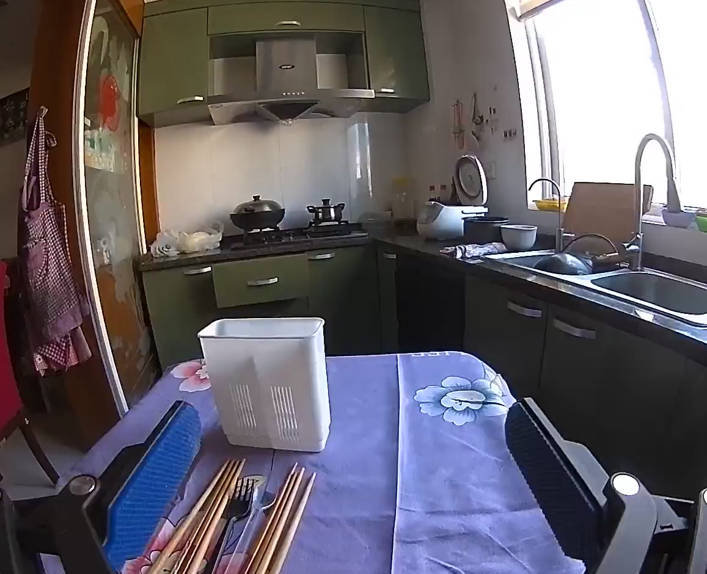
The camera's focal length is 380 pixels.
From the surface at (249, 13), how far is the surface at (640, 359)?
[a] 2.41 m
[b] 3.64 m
[a] 2.41 m
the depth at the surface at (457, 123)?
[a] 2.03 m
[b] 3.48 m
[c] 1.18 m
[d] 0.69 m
[a] 2.03 m
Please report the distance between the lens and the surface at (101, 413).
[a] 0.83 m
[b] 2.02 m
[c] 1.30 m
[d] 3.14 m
[c] 1.30 m
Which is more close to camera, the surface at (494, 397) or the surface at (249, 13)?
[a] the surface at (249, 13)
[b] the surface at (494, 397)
[b] the surface at (494, 397)
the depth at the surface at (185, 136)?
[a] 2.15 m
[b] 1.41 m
[a] 2.15 m
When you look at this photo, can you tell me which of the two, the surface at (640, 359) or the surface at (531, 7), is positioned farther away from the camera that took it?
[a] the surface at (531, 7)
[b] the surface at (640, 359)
[a] the surface at (531, 7)
